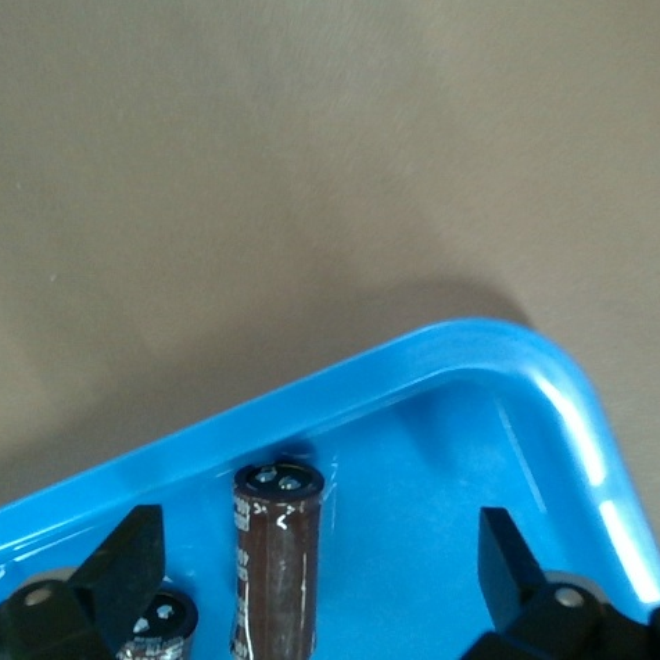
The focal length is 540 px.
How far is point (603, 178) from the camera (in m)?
0.162
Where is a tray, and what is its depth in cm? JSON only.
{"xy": [463, 416], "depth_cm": 17.7}
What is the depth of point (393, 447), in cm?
18.2
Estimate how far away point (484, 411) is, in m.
0.176
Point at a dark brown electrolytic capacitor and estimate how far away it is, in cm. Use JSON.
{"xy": [278, 501], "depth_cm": 16.1}
